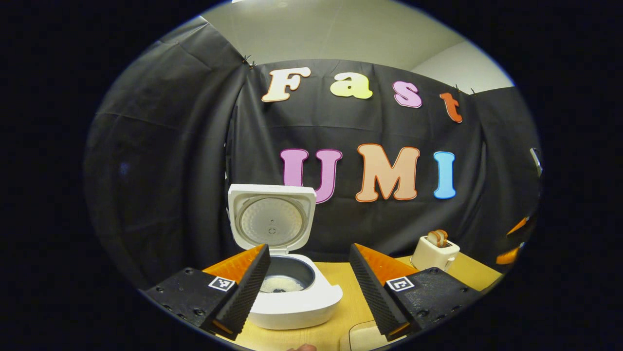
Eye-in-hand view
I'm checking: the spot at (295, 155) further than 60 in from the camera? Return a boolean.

False

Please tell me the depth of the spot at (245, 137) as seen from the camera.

754 mm, roughly.

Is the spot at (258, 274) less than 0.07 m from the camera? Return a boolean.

False

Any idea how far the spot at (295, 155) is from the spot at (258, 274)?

707 mm

